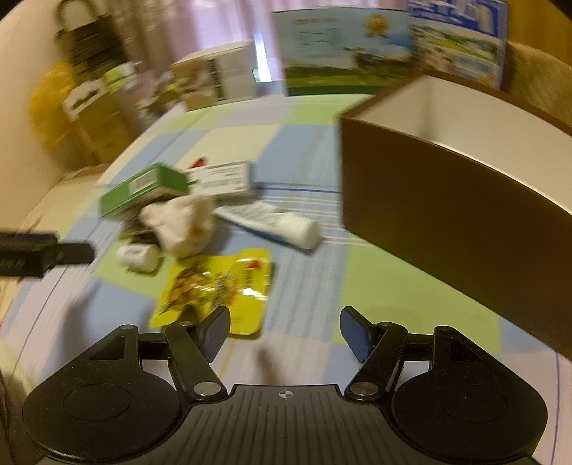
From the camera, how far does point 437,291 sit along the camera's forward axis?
202mm

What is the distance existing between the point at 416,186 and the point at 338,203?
0.415ft

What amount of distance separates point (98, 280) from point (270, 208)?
0.227 m

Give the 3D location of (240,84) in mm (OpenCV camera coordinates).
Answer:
(-99, -362, 513)

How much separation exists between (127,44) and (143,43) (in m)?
0.178

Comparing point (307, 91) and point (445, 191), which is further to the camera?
point (307, 91)

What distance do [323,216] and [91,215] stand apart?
0.376 meters

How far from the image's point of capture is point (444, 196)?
154 mm

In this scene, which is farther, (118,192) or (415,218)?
(118,192)

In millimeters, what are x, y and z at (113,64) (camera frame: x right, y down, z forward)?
(-1186, -1259, 1232)

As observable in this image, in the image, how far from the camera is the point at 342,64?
445 mm

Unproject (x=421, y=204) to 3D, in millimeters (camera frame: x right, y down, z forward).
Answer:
(98, -31, 174)

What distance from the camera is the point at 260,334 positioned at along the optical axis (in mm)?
204

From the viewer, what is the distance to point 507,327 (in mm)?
163

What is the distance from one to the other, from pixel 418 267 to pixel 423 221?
54mm

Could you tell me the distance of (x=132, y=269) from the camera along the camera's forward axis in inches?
10.63

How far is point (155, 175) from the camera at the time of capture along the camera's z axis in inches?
9.81

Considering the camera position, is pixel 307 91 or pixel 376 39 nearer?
pixel 376 39

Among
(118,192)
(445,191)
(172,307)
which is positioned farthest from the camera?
(118,192)

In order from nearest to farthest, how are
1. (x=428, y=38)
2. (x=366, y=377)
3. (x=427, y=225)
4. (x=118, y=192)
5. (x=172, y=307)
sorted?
(x=366, y=377) < (x=427, y=225) < (x=172, y=307) < (x=118, y=192) < (x=428, y=38)

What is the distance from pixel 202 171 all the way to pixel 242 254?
5.10 inches

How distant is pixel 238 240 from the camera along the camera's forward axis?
27.5cm

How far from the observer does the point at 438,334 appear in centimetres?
7.7
